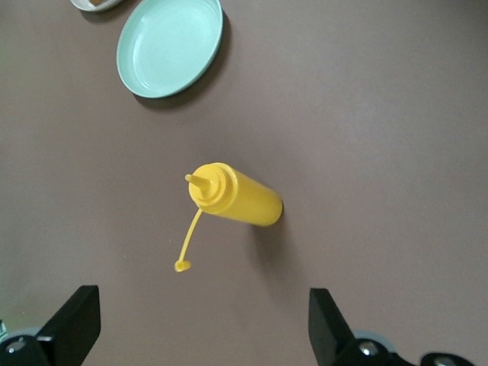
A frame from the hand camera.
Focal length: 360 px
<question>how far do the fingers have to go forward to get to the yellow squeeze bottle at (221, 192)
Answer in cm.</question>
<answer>15.0</answer>
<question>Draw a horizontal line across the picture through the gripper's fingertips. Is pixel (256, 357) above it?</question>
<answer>no</answer>
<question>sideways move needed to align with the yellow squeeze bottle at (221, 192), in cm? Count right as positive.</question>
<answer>+0.4</answer>
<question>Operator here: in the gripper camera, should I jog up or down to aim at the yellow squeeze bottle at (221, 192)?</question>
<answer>up</answer>
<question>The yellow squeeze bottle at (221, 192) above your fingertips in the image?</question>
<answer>yes</answer>
